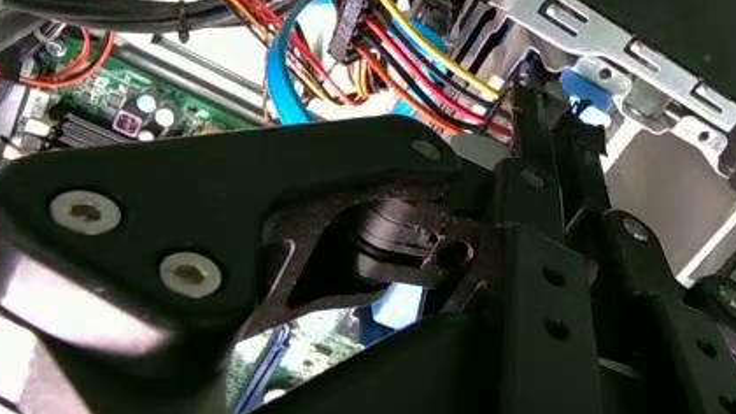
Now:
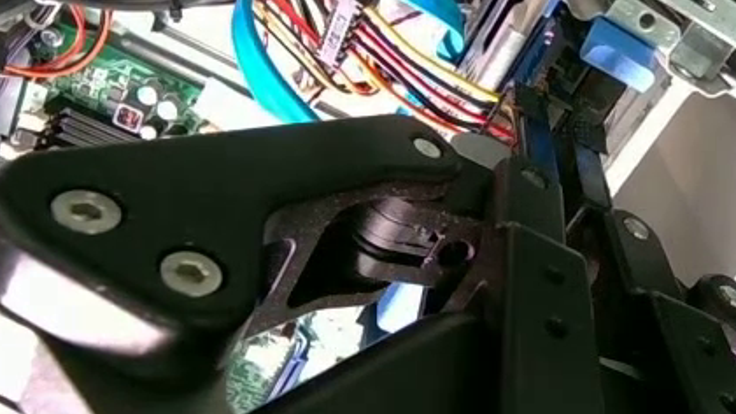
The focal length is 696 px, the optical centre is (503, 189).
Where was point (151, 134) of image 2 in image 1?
[149, 138]
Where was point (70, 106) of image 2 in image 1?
[72, 111]
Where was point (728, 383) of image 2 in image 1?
on the gripper
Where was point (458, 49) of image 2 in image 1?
hidden
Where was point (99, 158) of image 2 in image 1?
on the gripper
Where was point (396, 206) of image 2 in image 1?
moved
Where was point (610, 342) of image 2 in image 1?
on the gripper
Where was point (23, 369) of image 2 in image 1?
on the gripper
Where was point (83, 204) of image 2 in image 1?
on the gripper
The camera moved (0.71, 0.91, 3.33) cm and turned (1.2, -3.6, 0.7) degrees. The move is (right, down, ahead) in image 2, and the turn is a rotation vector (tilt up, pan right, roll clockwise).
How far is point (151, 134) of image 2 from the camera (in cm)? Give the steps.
Same point in image 1: (149, 138)
Lens distortion: small
Corrected for the turn = (149, 138) rotated by (-1.2, 3.6, -0.7) degrees = (202, 158)
Parallax in x = 202 - 151 = 51 px
Pixels from centre = 202 - 503 = -301 px
Depth = (focal length * move right - pixels from centre * move ahead) / parallax = (696 * 0.71 - (-301) * 3.33) / 51 = (494.16 - (-1002.33)) / 51 = 1496.49 / 51 = 29.3 cm
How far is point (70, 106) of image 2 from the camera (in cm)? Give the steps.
Same point in image 1: (72, 111)
Lens distortion: small
Corrected for the turn = (72, 111) rotated by (-1.2, 3.6, -0.7) degrees = (130, 133)
Parallax in x = 130 - 70 = 60 px
Pixels from centre = 130 - 503 = -373 px
Depth = (focal length * move right - pixels from centre * move ahead) / parallax = (696 * 0.71 - (-373) * 3.33) / 60 = (494.16 - (-1242.09)) / 60 = 1736.25 / 60 = 28.9 cm
